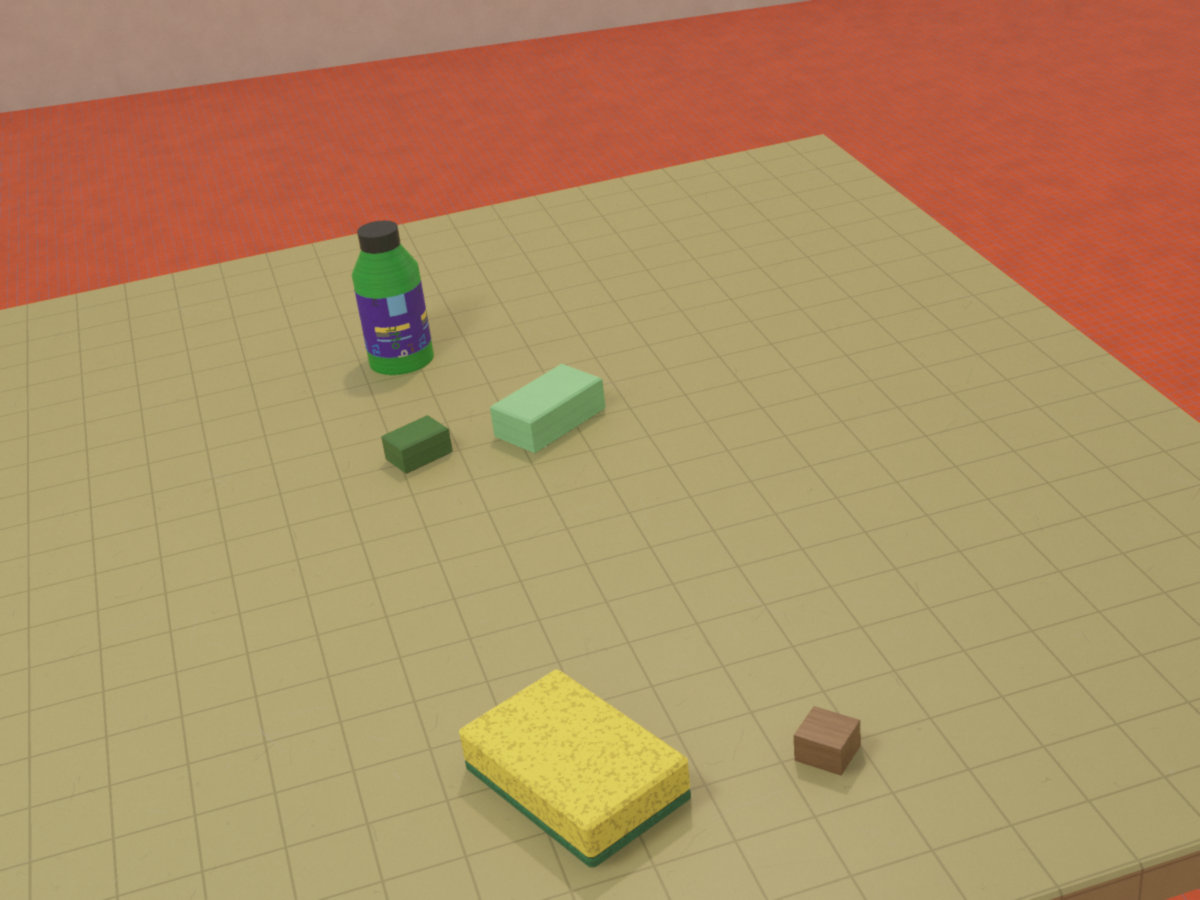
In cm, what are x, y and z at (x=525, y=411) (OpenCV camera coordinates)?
(-5.0, -2.6, 109.2)

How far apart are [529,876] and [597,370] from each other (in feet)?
1.62

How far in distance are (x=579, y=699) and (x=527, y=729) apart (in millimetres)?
33

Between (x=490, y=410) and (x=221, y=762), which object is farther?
(x=490, y=410)

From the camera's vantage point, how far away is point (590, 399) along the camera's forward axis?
3.673 ft

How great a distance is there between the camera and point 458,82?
12.673ft

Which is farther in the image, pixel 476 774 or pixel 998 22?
pixel 998 22

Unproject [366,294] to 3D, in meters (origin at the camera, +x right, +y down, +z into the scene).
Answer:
(-0.171, -0.114, 1.178)

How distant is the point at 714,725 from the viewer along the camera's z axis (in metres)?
0.84

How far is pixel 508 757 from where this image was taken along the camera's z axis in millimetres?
800

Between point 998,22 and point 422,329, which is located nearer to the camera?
point 422,329

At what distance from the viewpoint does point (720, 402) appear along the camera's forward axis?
1128 mm

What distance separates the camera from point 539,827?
793 mm

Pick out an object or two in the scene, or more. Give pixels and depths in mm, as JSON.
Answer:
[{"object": "block", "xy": [827, 740], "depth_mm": 801}]

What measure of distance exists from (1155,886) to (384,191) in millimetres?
2766

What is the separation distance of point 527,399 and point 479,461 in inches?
2.15

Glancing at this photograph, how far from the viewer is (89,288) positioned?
10.015ft

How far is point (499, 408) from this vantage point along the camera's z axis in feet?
3.61
